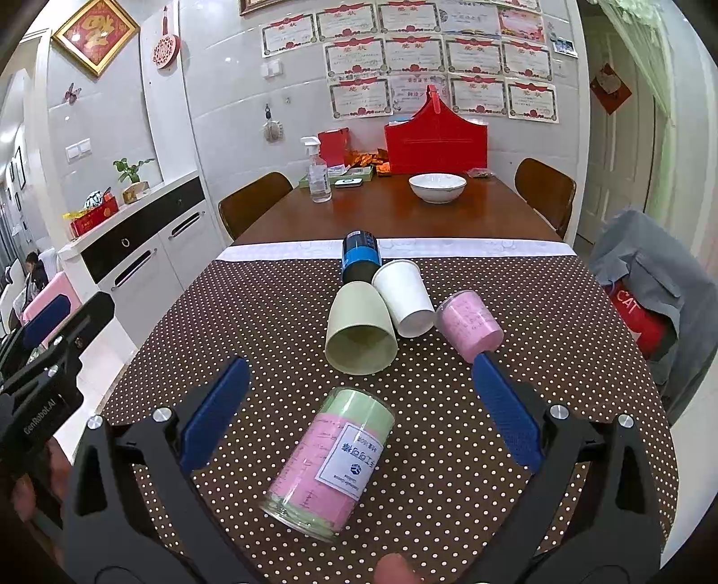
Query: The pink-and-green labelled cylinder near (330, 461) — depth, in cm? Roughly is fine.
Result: About 17 cm from the camera.
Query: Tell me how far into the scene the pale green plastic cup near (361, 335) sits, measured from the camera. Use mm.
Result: Somewhere near 343 mm.
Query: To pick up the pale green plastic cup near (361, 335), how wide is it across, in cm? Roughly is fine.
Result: 7 cm wide.
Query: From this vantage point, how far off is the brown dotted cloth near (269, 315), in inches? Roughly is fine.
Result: Depth: 17 in.
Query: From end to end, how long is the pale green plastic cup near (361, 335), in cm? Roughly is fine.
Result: 11 cm.
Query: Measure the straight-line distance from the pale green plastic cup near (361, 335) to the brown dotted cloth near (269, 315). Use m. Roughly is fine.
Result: About 0.17 m, straight-line.
